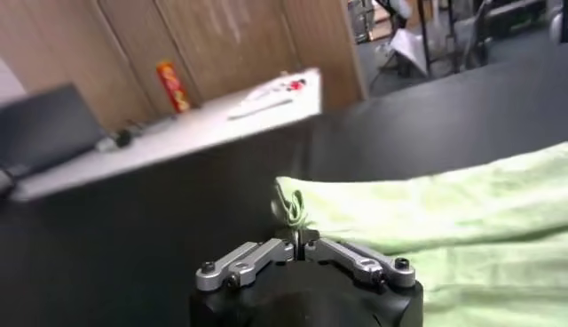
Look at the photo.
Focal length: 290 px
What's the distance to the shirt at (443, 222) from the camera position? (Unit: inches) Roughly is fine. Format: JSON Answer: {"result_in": 10}
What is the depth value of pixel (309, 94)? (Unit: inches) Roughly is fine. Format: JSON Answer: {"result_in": 31}
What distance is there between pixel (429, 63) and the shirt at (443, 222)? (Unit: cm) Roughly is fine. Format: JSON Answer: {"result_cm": 328}
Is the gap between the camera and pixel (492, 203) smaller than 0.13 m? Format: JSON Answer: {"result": false}
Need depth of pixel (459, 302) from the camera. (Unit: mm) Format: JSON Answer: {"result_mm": 215}
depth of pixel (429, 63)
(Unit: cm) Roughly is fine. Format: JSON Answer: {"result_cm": 302}
